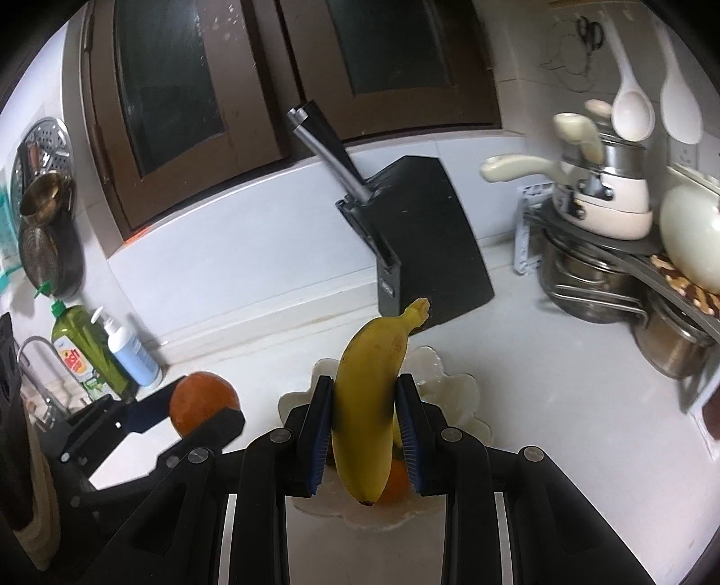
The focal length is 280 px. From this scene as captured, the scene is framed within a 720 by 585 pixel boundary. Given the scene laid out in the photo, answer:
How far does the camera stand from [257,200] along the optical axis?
354 mm

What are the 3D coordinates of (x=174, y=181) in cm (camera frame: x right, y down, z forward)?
(-30.7, -20.7, 33.7)

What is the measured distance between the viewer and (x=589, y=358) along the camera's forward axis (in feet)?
0.910

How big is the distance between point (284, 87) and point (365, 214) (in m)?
0.277

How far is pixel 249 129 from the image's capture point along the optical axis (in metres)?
0.310

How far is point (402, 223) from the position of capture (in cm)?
29.6

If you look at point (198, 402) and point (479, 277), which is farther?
point (479, 277)

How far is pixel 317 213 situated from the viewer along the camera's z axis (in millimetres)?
385

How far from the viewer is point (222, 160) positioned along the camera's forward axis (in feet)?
1.087

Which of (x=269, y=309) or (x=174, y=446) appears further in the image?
(x=269, y=309)

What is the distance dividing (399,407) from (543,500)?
6.8 cm

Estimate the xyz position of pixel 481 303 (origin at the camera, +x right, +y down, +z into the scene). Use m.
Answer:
(0.182, -0.009, 0.407)

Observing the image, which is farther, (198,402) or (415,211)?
(415,211)

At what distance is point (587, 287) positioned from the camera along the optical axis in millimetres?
288

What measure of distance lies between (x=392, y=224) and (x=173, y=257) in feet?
1.143

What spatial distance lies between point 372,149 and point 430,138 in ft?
0.328

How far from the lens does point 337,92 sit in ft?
1.112

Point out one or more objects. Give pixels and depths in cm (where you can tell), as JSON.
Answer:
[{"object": "yellow banana", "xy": [369, 401], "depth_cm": 10.9}, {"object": "tap", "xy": [42, 391]}, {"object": "orange", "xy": [203, 401], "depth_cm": 12.6}, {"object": "green dish soap bottle", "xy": [86, 351]}]
